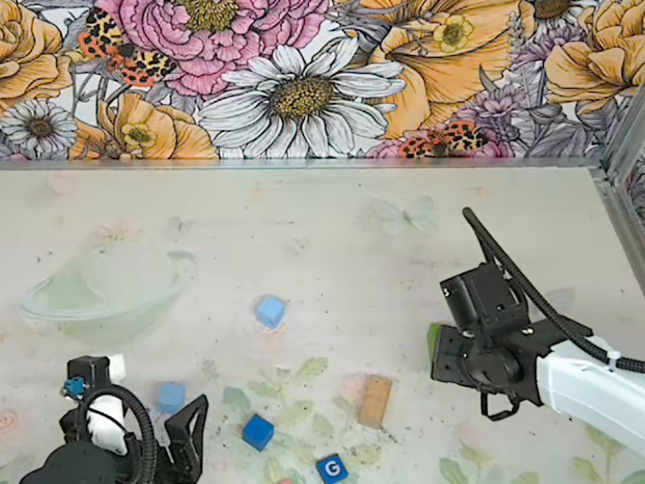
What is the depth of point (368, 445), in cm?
92.0
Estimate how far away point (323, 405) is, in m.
0.950
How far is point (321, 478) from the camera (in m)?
0.889
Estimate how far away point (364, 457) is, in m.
0.906
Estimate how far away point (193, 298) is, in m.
1.067
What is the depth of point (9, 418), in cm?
94.1
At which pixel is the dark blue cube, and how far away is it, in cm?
(256, 432), 91.3 cm
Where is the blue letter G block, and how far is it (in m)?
(330, 468), 0.883 m
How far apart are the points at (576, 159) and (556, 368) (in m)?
0.790
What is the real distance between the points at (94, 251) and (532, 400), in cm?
70.1
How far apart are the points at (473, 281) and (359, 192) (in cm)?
51.1
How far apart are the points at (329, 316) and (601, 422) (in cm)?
49.7
